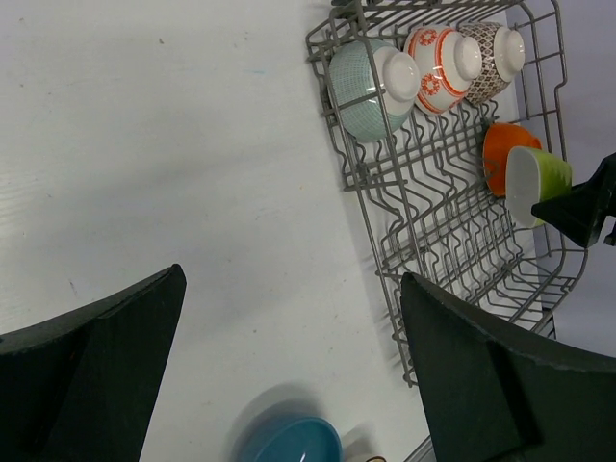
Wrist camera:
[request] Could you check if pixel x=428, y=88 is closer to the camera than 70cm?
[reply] yep
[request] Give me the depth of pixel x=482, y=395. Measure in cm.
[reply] 7.9cm
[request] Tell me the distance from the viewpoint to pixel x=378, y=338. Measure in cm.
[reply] 47.3cm
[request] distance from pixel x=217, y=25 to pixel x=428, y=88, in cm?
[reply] 26.1cm
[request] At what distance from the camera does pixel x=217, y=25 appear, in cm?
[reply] 33.5cm
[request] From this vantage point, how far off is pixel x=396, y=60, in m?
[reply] 0.377m
